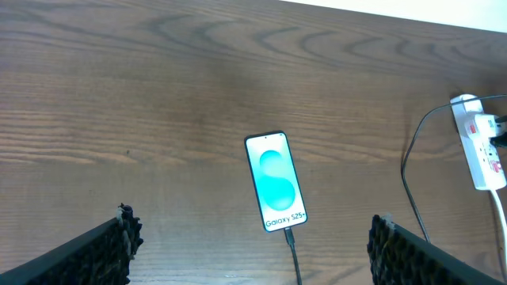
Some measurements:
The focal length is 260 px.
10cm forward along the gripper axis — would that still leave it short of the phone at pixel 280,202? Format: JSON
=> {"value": true}
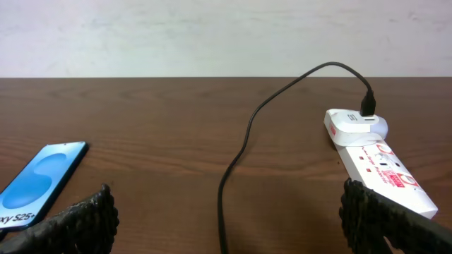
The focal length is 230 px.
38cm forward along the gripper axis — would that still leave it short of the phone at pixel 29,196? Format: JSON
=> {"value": false}
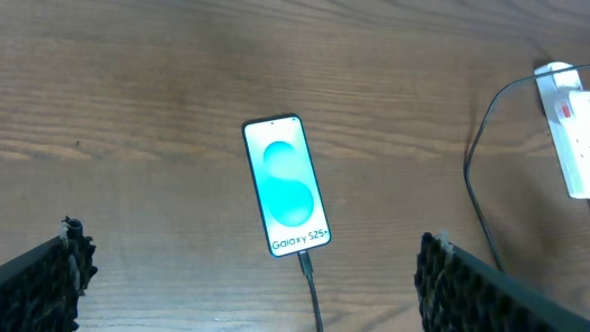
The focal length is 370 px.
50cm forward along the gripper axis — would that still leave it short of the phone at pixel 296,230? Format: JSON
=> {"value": false}
